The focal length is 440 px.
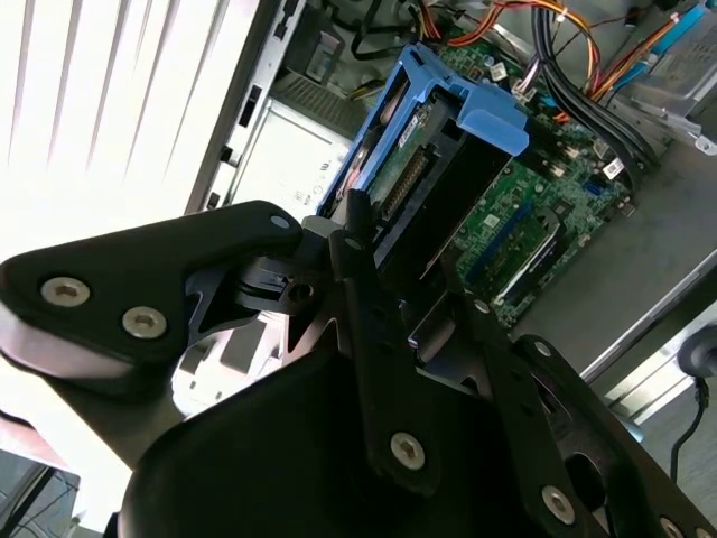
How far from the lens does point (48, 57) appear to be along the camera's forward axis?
1.381ft

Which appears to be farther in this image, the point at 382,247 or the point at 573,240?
the point at 573,240

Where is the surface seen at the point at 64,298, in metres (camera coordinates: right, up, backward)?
(-0.044, -0.005, -0.067)

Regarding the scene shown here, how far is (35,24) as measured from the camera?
40.7cm

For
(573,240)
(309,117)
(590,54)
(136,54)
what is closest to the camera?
(309,117)

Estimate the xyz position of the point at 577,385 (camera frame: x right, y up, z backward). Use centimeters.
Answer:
(5.5, -3.0, -11.0)

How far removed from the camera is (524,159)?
422 mm

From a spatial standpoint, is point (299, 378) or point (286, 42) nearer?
point (299, 378)

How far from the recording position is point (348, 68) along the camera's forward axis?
0.401 meters

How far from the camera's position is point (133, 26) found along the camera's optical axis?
403mm

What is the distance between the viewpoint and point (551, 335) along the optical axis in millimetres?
452

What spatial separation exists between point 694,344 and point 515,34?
43.2 centimetres

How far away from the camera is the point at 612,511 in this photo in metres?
0.086

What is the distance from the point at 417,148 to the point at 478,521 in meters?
0.097

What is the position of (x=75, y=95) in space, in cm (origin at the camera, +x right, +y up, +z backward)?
(-28.2, 17.0, -43.8)

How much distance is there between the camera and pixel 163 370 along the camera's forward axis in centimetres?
6.7

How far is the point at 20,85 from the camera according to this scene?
1.431 feet

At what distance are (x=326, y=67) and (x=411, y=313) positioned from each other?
0.632ft

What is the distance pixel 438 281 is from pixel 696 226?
12.91 inches

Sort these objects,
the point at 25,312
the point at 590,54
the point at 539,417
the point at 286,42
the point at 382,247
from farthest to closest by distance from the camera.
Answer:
the point at 590,54 > the point at 286,42 > the point at 382,247 > the point at 539,417 > the point at 25,312

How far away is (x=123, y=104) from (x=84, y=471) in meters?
0.462

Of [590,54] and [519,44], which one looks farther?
[519,44]

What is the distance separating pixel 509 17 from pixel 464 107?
0.325 metres
